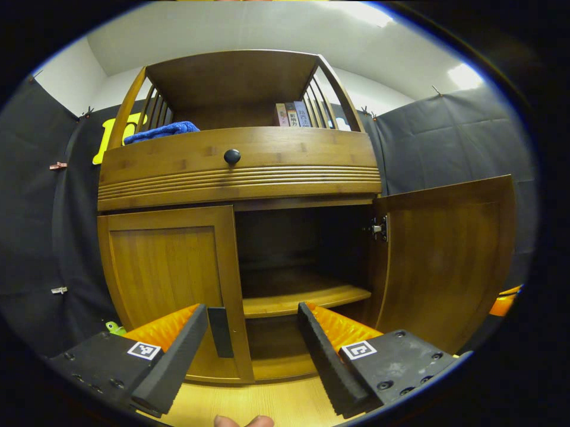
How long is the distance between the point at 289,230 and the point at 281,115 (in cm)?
47.3

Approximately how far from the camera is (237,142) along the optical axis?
0.310 metres

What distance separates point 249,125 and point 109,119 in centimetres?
82.2

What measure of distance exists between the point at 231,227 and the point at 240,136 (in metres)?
0.188

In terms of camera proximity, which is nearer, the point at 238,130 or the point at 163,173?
the point at 163,173

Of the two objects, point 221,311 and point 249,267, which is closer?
point 221,311

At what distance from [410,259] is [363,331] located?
22.5 cm

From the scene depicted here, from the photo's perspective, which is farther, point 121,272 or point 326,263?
point 326,263

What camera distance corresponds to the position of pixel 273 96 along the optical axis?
69.0 centimetres

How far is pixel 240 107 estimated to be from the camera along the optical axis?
72.9 centimetres

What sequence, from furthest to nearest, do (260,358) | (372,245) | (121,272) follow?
(260,358) → (372,245) → (121,272)

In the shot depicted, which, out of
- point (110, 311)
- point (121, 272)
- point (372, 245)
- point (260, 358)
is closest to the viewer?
point (121, 272)

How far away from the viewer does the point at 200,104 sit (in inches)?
25.69

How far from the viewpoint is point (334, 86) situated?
41.6 cm

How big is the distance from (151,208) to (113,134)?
0.854 ft

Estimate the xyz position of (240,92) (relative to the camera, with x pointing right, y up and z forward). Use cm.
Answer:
(-15.7, 57.8, 63.1)

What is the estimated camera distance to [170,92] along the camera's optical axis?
1.669ft

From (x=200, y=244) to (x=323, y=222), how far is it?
449 millimetres

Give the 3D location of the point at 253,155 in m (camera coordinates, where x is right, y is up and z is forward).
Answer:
(-0.051, 0.116, 0.312)

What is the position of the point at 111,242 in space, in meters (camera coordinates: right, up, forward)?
(-0.323, -0.064, 0.242)

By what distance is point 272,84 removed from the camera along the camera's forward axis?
0.601 metres

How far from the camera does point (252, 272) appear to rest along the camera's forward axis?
0.603 metres

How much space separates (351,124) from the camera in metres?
0.394
